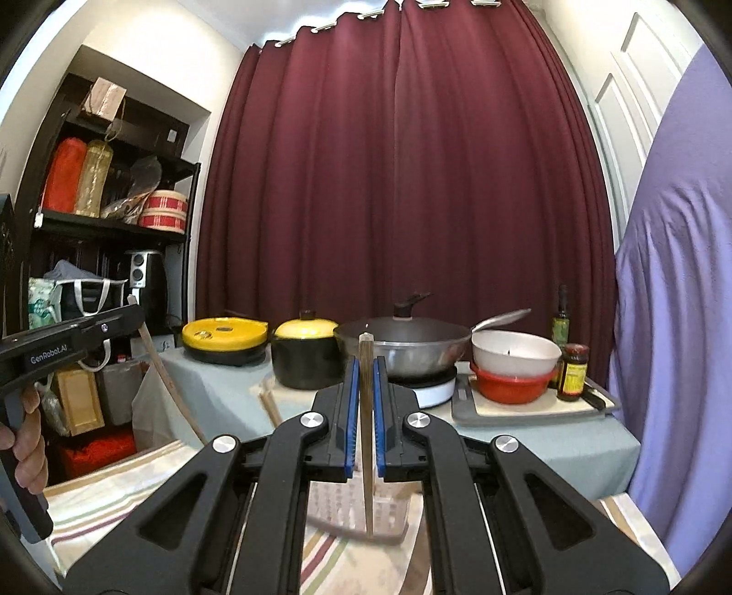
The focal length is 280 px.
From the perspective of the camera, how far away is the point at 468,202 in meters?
0.93

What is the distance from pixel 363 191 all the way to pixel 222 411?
898 millimetres

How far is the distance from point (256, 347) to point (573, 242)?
1.08 meters

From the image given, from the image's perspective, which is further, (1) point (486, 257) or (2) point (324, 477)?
(1) point (486, 257)

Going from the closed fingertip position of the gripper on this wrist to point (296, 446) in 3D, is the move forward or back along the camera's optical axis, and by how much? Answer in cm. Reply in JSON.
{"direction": "back", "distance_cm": 6.3}

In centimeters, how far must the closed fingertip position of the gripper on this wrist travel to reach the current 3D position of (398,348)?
40.6

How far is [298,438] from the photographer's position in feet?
0.23

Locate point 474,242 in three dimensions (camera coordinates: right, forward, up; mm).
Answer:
(380, 926, 186)

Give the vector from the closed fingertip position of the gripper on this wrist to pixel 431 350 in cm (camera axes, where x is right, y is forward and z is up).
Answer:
(12.4, 39.7, -7.0)

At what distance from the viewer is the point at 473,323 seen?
37.66 inches

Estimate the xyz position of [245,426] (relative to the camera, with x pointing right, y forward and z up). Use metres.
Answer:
(-0.282, 0.569, -0.308)

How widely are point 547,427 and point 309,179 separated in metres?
1.20

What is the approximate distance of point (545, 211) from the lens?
0.84m

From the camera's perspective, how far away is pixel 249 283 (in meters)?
1.20

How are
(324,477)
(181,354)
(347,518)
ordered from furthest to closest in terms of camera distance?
(181,354), (347,518), (324,477)

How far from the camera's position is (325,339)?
2.280 ft

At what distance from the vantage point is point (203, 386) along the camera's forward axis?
64.3 centimetres

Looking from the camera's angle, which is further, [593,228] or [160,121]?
[160,121]

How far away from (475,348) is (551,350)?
0.21 m

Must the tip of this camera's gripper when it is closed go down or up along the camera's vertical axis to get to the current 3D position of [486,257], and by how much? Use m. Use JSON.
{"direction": "up", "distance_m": 0.167}

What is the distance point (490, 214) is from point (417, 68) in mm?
698

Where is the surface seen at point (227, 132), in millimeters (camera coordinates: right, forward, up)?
(-716, 1150, 839)

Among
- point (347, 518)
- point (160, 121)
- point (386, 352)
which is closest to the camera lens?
point (347, 518)

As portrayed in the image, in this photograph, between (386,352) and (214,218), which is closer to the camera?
(386,352)

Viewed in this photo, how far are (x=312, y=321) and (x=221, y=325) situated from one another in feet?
1.29

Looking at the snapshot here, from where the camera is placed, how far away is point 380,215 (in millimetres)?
1052

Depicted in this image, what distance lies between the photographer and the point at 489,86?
0.83 m
